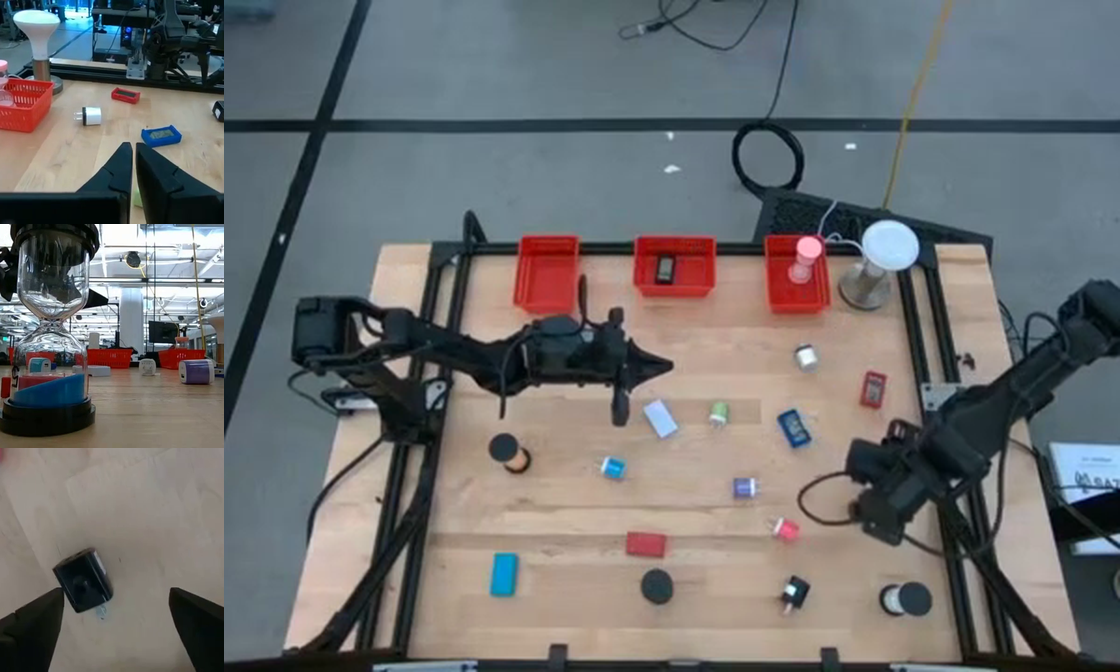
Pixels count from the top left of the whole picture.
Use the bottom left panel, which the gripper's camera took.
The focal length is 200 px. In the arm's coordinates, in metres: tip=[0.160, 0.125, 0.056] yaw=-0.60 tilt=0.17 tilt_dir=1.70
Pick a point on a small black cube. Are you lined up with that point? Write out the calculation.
Small black cube: at (83, 580)
Spot straight below the gripper: (118, 565)
Gap right in the picture ≈ -0.024 m
Gap up in the picture ≈ -0.004 m
Picture right, in the arm's axes = (cos(yaw), sin(yaw)) = (cos(-0.60), sin(-0.60)) = (0.825, -0.565)
Picture up, in the arm's axes = (-sin(yaw), cos(yaw)) = (0.565, 0.825)
Move = gap right × picture right + gap up × picture up = -0.024 × (0.825, -0.565) + (-0.004) × (0.565, 0.825) = (-0.022, 0.010) m
New position = tip + move = (0.160, 0.125) + (-0.022, 0.010) = (0.138, 0.135) m
Distance to move = √((-0.022)² + 0.010²) = 0.024 m
Lined up (within 0.02 m)? 0.024 ≥ 0.02, so no
